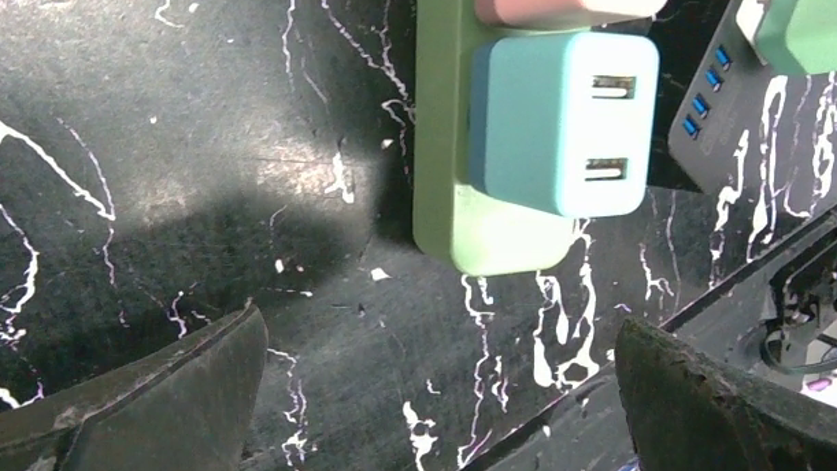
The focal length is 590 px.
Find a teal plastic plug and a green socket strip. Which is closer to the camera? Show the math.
Teal plastic plug: at (562, 84), depth ≈ 12.6 cm
Green socket strip: at (496, 237), depth ≈ 17.9 cm
Comparison: 12.6 < 17.9
Closer to the camera: teal plastic plug
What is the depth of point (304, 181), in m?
0.175
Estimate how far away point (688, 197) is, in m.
0.295
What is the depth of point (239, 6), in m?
0.153
